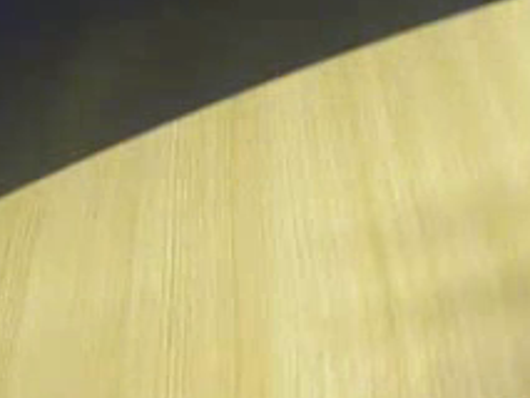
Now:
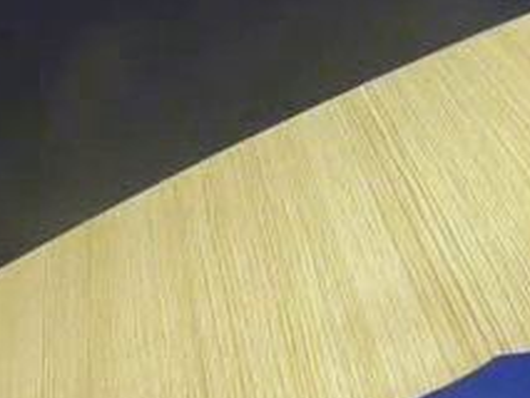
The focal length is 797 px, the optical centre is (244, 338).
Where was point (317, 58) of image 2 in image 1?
out of view
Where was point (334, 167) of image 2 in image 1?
out of view
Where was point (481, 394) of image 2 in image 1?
out of view
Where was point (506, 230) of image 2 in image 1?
out of view
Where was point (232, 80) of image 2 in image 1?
out of view
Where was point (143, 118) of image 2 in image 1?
out of view
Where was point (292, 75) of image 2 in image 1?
out of view
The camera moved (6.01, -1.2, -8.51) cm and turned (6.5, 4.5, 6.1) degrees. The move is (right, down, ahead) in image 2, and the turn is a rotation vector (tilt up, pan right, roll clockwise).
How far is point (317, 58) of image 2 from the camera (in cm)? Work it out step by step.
Match in image 1: out of view, so can't triangulate
Depth by eye: about 48.4 cm
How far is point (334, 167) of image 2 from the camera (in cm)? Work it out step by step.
Match in image 1: out of view, so can't triangulate
Depth by eye: about 49.6 cm
